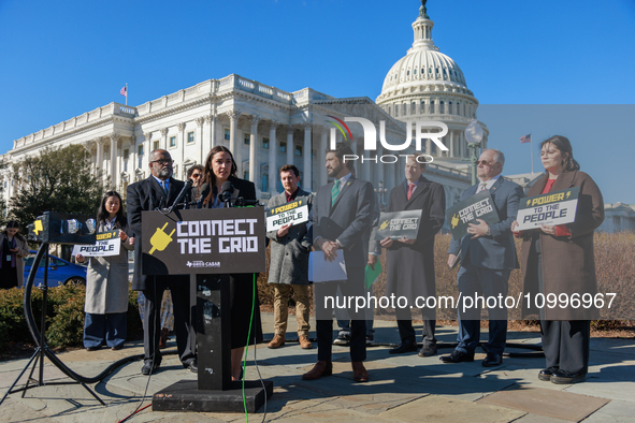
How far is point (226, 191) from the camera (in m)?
4.410
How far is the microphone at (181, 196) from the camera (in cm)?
477.5
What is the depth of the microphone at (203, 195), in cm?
486.3
